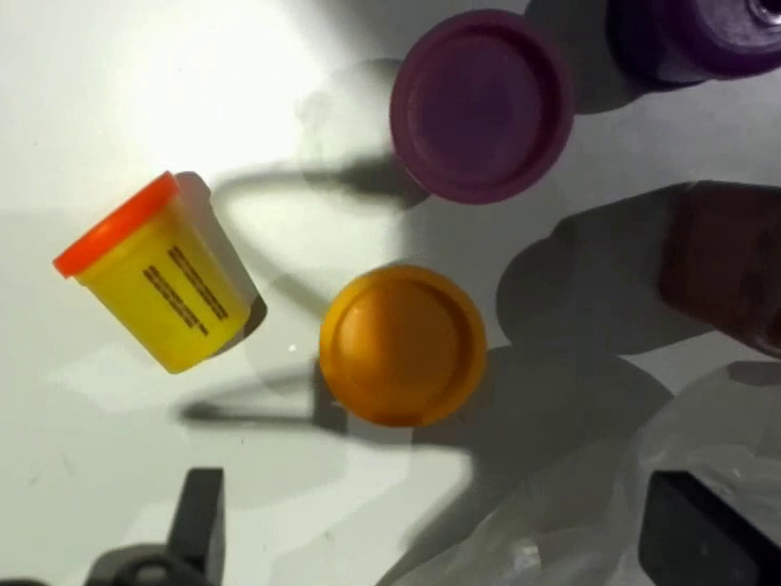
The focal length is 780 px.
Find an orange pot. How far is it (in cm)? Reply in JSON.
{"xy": [403, 347], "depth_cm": 24.4}
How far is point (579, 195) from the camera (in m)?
0.275
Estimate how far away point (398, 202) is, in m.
0.281
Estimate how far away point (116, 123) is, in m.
0.282
